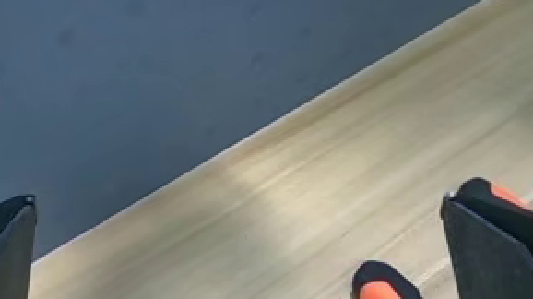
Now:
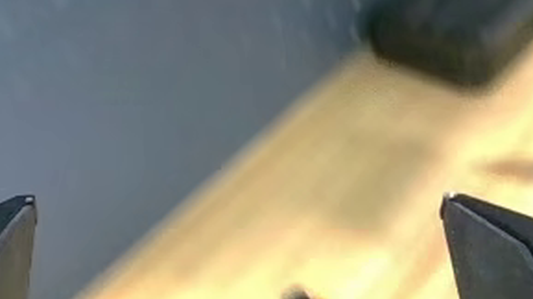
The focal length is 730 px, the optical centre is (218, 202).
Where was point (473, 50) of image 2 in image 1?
out of view
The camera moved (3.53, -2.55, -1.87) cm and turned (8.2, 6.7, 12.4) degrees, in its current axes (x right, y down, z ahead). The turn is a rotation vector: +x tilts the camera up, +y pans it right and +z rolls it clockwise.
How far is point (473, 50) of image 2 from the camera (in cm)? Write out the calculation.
Match in image 1: out of view, so can't triangulate
Depth by eye ≈ 43.5 cm
